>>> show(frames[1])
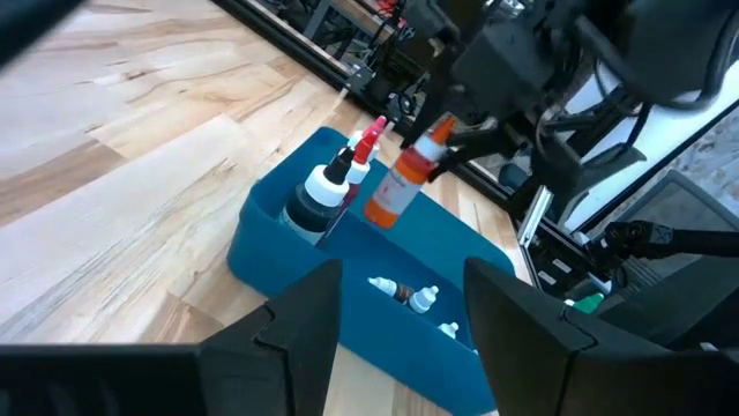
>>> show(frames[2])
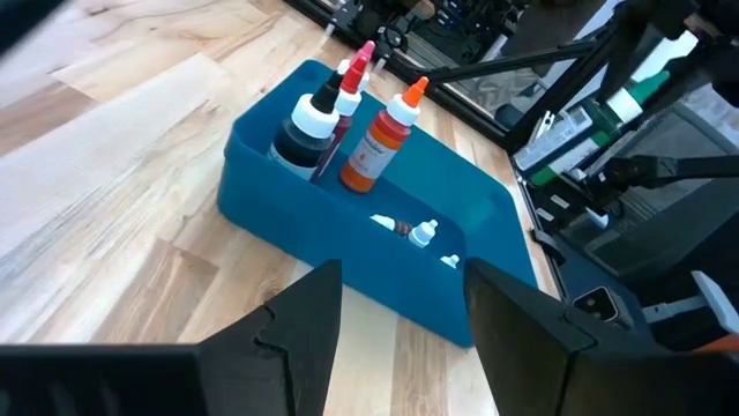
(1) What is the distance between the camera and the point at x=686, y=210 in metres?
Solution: 1.457
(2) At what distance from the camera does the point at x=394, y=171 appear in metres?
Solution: 0.417
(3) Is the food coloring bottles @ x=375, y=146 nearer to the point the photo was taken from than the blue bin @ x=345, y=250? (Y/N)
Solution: N.
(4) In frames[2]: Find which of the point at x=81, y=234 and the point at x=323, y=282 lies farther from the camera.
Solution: point at x=81, y=234
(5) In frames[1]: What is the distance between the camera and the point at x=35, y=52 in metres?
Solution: 0.316
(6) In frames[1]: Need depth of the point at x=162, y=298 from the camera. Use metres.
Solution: 0.229
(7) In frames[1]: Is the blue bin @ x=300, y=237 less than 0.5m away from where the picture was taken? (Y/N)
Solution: Y.
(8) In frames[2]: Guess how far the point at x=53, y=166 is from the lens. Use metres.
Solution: 0.218
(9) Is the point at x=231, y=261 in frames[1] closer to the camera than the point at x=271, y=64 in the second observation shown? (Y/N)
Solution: Y.
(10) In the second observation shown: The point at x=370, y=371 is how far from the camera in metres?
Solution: 0.243
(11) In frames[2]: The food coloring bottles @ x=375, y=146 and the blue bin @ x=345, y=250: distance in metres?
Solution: 0.117
